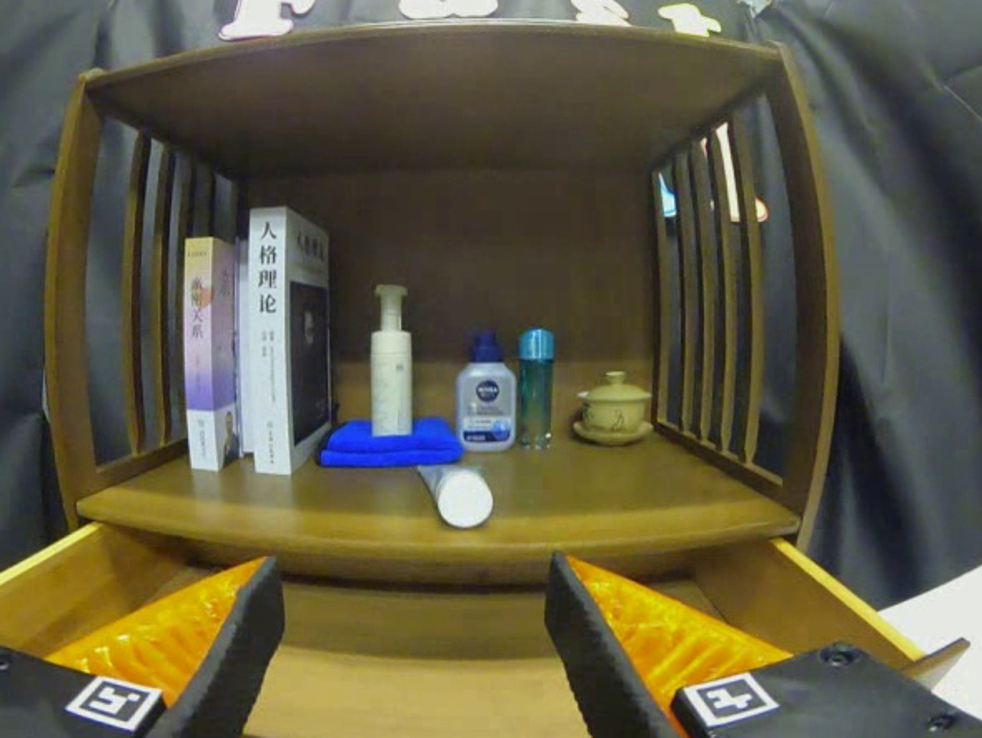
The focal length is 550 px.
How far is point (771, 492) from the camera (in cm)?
33.6
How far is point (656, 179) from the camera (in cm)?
60.0
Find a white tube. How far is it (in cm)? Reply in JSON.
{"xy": [456, 485], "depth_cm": 34.0}
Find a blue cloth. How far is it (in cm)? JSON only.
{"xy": [353, 448], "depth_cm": 49.7}
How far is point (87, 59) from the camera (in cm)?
89.9
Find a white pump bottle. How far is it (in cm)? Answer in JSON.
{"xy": [390, 340], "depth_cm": 55.9}
